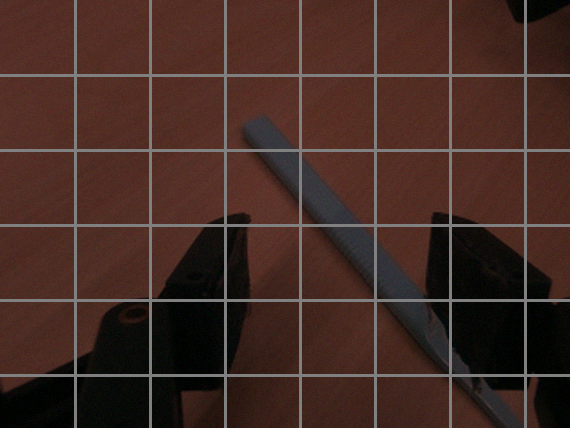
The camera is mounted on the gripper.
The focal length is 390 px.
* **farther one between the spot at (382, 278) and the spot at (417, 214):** spot at (417, 214)
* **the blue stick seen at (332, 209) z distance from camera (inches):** 5.6
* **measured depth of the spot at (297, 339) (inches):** 5.0
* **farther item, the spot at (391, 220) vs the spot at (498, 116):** spot at (498, 116)
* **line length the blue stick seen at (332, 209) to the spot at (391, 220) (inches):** 1.1
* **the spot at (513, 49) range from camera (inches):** 8.5
